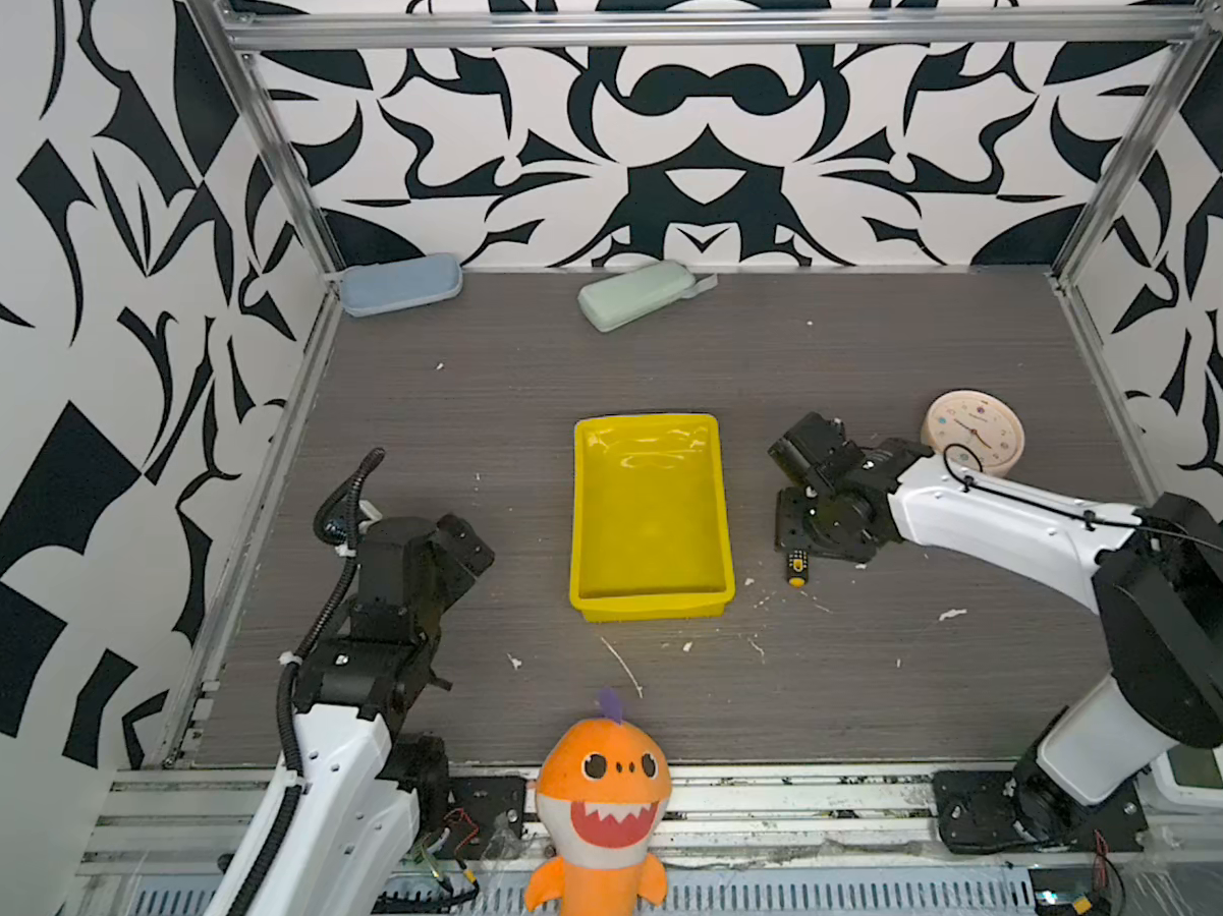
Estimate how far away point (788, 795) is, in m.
0.774
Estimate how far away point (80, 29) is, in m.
0.747
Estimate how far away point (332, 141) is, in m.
1.103
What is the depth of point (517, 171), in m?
1.147
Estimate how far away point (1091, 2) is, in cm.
95.5
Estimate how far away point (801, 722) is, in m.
0.814
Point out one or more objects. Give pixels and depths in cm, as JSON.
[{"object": "mint green rectangular case", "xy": [609, 305], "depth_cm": 116.4}, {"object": "orange shark plush toy", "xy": [603, 786], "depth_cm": 69.6}, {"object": "blue-grey rectangular case", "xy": [381, 287], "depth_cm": 119.0}, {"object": "yellow plastic bin", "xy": [650, 540], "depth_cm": 93.8}]
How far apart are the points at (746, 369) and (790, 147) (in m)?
0.326
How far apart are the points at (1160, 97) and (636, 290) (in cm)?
75.7
